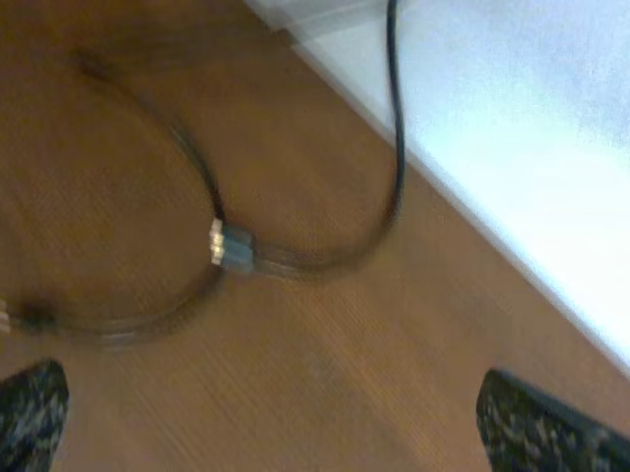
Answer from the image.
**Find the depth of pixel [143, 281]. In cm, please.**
It's 27.1 cm away.

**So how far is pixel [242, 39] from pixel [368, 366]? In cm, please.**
It's about 27.2 cm.

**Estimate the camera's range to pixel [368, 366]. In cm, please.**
28.0 cm or so.

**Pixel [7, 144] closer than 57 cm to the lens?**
yes

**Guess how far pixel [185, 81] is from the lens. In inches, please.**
Depth: 12.8 in.

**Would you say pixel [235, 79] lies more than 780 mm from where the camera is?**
no

